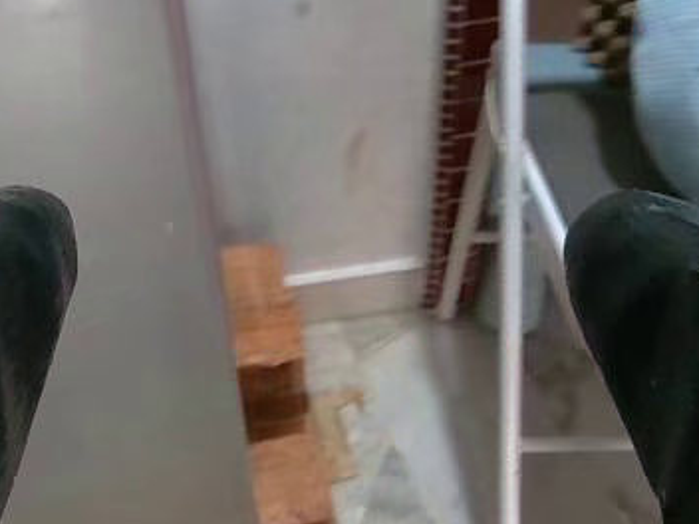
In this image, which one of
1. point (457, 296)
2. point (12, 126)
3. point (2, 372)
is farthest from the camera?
point (457, 296)

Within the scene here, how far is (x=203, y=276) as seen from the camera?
47.0cm

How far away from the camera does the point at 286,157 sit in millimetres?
961

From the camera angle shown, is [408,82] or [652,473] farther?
[408,82]

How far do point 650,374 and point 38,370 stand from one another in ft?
0.22

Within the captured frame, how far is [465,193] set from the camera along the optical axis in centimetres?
96.7

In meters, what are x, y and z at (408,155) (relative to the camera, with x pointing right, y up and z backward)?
(0.071, 0.132, -1.005)

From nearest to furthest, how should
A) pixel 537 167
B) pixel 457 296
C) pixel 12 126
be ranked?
1. pixel 12 126
2. pixel 537 167
3. pixel 457 296

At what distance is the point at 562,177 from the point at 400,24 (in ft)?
0.87

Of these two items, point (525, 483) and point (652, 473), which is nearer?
point (652, 473)

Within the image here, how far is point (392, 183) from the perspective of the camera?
1027 millimetres

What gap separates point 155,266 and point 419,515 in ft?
1.99

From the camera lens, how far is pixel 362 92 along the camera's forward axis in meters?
0.93

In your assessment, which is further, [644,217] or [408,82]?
[408,82]

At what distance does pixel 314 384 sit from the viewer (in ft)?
3.51

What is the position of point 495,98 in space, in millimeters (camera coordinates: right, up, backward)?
(145, 165, -816)

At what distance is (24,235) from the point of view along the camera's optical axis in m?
0.08

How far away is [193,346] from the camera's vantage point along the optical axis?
502 millimetres

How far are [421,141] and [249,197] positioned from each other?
0.22 meters

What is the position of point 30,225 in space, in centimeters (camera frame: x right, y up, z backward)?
(-3.5, 0.4, -8.7)

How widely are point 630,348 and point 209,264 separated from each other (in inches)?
15.55

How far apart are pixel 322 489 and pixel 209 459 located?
0.695 feet

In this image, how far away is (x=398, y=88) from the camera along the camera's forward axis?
3.079ft
